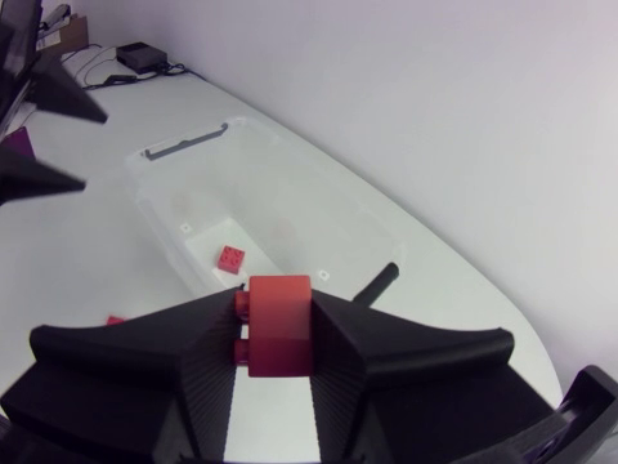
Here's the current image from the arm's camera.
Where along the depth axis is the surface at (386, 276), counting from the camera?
roughly 25.3 cm
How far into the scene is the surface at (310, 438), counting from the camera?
roughly 29.8 cm
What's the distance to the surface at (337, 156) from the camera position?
roughly 66.9 cm
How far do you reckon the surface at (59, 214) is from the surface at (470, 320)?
roughly 77.1 cm
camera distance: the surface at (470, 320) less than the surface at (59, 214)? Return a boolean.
false
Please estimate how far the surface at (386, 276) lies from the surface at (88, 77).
roughly 109.0 cm
